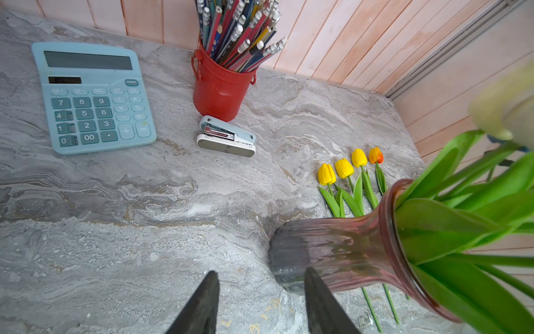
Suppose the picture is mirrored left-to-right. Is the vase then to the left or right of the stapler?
Left.

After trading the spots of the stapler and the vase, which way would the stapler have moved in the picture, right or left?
Right.

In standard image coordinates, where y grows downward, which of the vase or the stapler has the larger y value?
The vase.

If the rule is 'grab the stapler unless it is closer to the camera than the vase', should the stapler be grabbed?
Yes.

